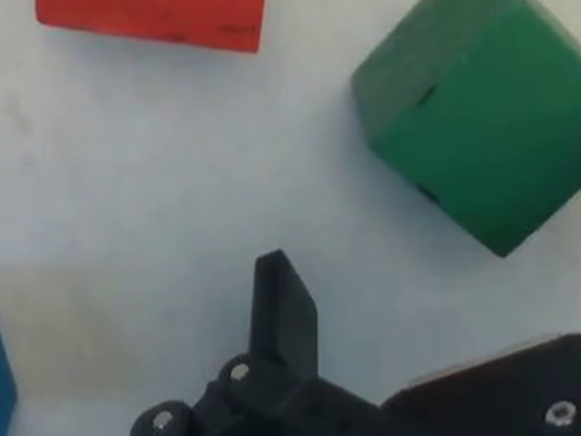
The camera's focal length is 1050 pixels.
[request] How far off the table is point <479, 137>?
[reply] Roughly 5.0 cm
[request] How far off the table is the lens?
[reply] Roughly 28.7 cm
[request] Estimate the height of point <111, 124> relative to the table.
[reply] Roughly 0.0 cm
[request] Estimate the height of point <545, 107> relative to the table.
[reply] Roughly 5.0 cm
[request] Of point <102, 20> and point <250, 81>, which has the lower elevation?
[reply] Point <250, 81>
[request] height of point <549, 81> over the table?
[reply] Roughly 5.0 cm
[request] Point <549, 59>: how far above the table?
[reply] Roughly 5.0 cm
